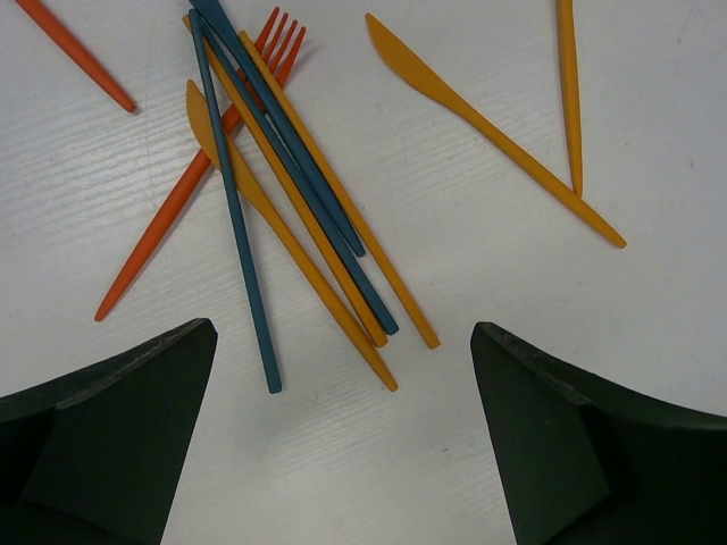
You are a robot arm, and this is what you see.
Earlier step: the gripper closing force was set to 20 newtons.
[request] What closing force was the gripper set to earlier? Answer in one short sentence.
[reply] The closing force was set to 20 newtons.
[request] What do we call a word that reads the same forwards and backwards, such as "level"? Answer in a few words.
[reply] A palindrome
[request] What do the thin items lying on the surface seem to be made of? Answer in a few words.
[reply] Plastic, by the look of it
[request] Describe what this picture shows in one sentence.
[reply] Orange, yellow and blue cutlery, including a fork and knives, lies scattered on a pale surface below two dark gripper fingers.
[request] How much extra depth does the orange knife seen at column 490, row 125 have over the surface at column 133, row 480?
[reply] 13.7 centimeters.
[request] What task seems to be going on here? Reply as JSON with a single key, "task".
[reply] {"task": "picking up or sorting cutlery"}
